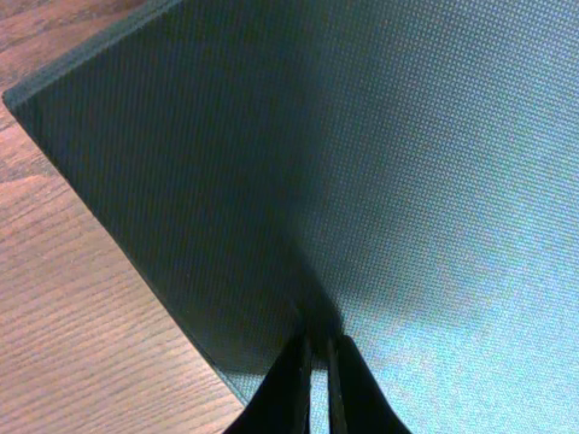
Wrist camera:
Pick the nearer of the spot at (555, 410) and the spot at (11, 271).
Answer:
the spot at (555, 410)
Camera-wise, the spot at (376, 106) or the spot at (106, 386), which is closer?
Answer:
the spot at (376, 106)
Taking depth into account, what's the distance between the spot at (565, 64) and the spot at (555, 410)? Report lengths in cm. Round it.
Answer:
approximately 9 cm
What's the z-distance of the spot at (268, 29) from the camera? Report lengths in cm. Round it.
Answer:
approximately 8 cm
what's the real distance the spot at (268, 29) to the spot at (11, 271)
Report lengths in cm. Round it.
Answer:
approximately 16 cm
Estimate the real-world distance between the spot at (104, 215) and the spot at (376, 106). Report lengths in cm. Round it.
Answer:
approximately 6 cm
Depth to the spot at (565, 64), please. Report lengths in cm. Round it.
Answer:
approximately 8 cm
